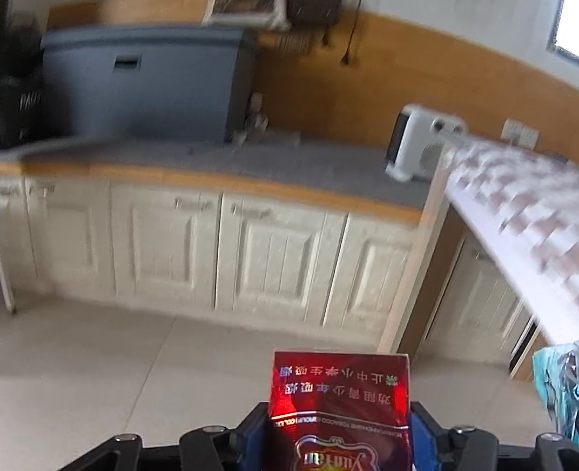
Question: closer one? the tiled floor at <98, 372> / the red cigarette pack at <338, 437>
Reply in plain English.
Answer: Between the tiled floor at <98, 372> and the red cigarette pack at <338, 437>, the lens is nearest to the red cigarette pack.

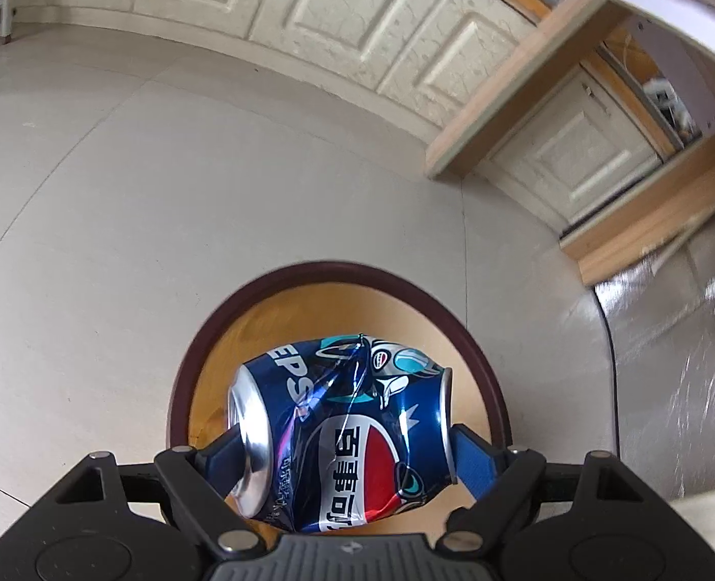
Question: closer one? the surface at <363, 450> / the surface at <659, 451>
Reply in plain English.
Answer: Between the surface at <363, 450> and the surface at <659, 451>, the lens is nearest to the surface at <363, 450>.

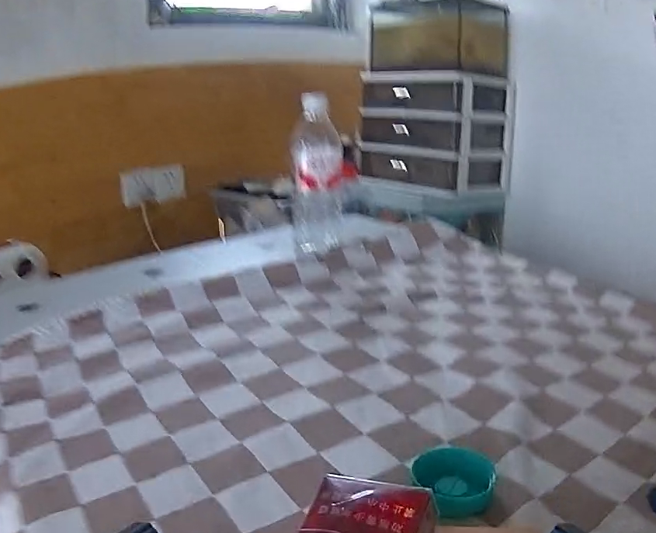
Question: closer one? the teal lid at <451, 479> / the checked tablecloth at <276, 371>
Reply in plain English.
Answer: Between the teal lid at <451, 479> and the checked tablecloth at <276, 371>, the lens is nearest to the teal lid.

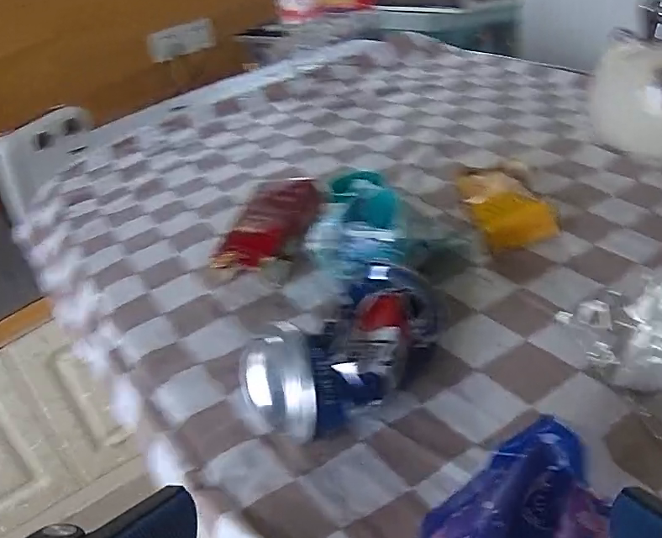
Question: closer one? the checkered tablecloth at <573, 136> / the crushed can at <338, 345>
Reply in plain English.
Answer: Between the checkered tablecloth at <573, 136> and the crushed can at <338, 345>, the lens is nearest to the crushed can.

